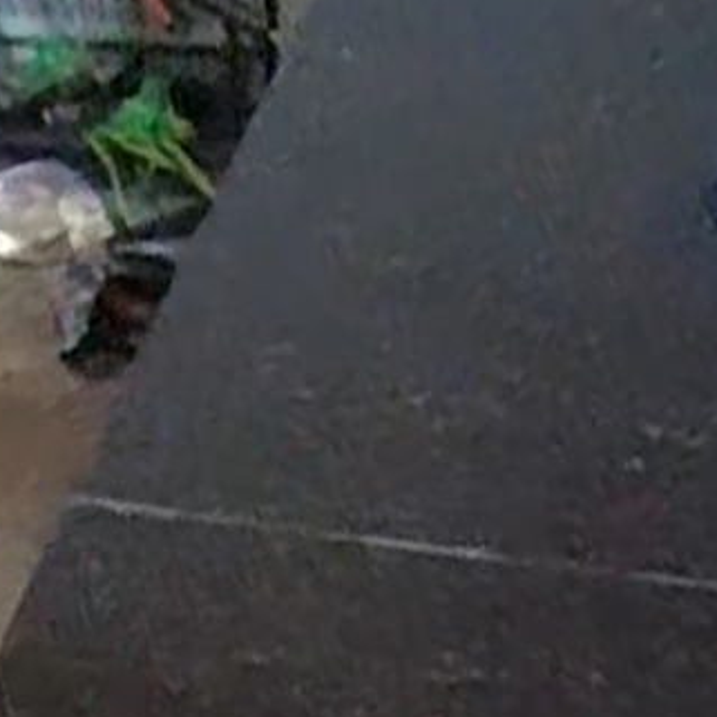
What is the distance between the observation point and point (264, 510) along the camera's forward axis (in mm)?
811

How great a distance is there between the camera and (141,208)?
214.3cm

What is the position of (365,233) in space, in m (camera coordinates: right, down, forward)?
(0.003, -0.066, 0.964)

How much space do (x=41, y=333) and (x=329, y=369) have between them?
1.34m

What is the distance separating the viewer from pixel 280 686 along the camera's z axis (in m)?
0.71

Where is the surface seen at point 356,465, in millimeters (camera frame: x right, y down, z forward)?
(-1, 50, 831)

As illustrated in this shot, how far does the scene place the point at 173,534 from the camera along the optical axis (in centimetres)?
79.7

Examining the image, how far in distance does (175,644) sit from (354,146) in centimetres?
36.1

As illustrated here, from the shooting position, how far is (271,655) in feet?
2.39

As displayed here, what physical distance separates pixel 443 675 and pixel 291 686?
61 millimetres

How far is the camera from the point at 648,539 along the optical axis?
78.6 centimetres

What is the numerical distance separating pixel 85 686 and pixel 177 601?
6.0 centimetres

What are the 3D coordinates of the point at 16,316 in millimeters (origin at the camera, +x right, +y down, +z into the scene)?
(-421, -53, 2198)

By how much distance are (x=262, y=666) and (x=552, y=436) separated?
19.2 centimetres

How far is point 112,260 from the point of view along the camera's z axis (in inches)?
83.84

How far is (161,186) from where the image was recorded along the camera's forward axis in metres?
2.12

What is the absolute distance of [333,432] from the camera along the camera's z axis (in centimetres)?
85.3
